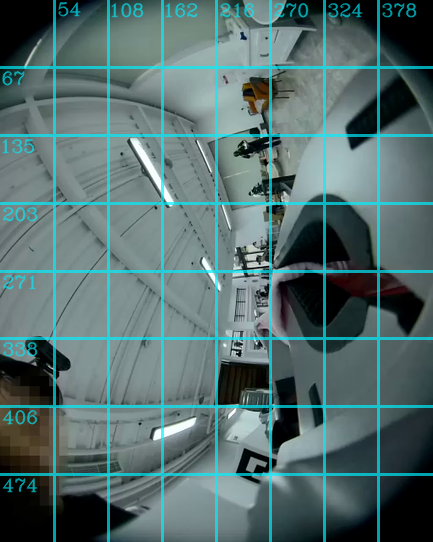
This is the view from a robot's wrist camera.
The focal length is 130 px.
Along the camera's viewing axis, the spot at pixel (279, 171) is 3.82m out.
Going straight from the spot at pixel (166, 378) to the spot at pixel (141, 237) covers 2.39m.
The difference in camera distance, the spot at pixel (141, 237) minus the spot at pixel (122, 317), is 0.39m.
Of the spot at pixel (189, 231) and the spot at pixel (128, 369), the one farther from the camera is the spot at pixel (189, 231).
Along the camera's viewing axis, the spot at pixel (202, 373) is 2.87m out.
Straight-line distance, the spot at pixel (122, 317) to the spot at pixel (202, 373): 2.77m.
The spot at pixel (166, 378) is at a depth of 1.77m.
